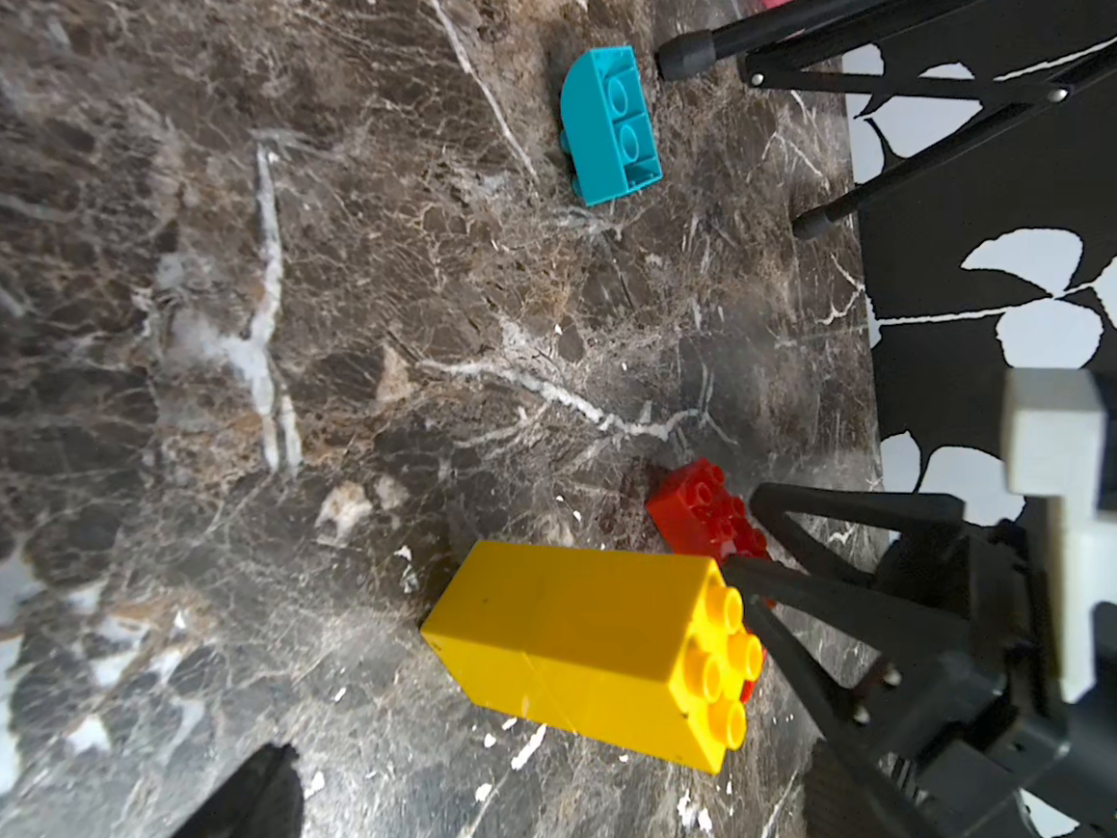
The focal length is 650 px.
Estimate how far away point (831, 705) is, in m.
0.232
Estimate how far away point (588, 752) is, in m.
0.235
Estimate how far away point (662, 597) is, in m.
0.147
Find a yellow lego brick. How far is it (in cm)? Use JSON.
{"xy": [607, 645], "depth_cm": 14.4}
